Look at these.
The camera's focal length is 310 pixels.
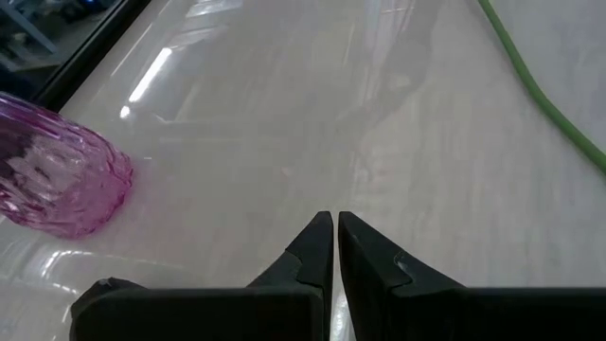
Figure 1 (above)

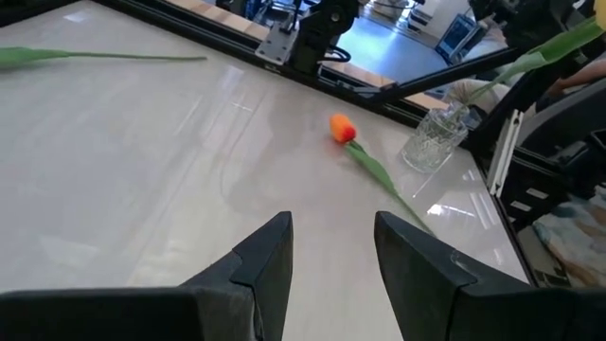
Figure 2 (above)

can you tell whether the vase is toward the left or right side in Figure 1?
left
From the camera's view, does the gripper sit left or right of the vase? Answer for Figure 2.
left
